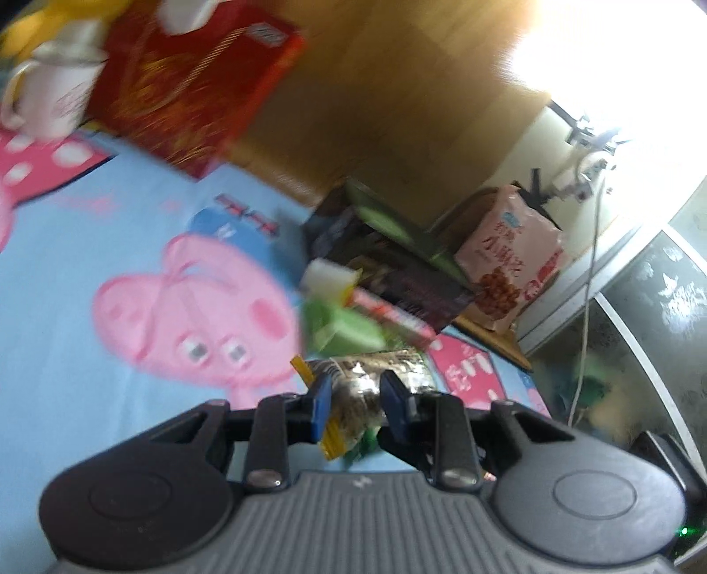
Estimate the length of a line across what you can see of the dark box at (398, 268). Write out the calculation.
Real size ≈ 21.9 cm
Opposite edges: (318, 206), (458, 314)
Size in the image = √((458 − 318)² + (314 − 206)²) = 177 px
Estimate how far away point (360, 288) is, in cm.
34.7
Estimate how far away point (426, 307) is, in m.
0.388
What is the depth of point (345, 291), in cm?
29.2
